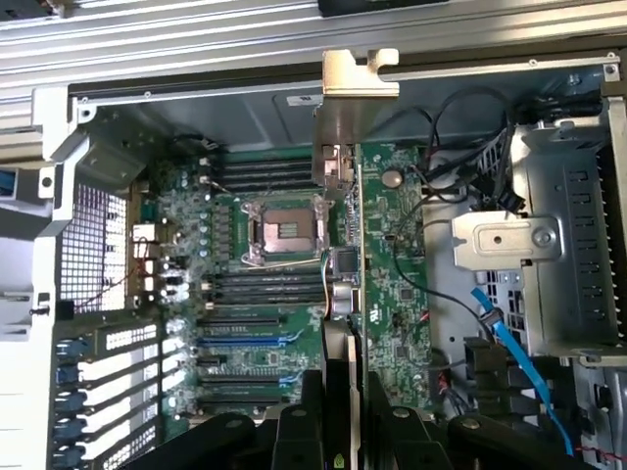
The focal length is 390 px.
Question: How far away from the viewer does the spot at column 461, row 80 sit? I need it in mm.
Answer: It's roughly 275 mm from the lens.

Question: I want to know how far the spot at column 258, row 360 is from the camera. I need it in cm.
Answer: 40.6 cm.

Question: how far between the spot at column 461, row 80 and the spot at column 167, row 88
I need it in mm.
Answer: Estimated: 216 mm.

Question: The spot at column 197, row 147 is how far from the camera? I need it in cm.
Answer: It's 41.7 cm away.

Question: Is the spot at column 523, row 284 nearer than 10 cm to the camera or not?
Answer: No.

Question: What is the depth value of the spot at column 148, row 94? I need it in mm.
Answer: Maybe 287 mm.

